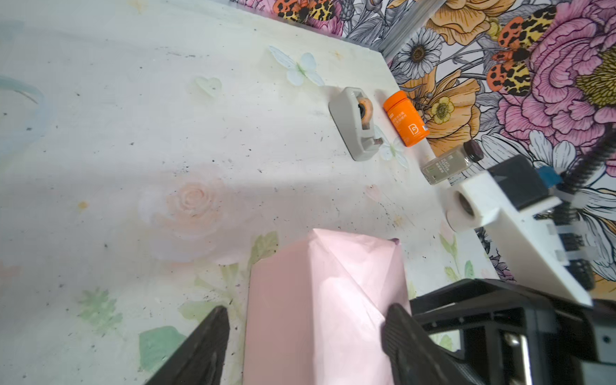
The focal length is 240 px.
deeper of point column 37, row 84 and the grey tape dispenser located at column 356, row 124 - The grey tape dispenser located at column 356, row 124.
farther target (point column 221, row 152, point column 275, row 83) - Point column 275, row 83.
extra depth of point column 457, row 34 over point column 242, row 80 - 8.6 in.
point column 313, row 155 farther than point column 115, row 91 by - 4.7 in.
distance point column 115, row 91 to the grey tape dispenser located at column 356, row 124 - 12.9 in.
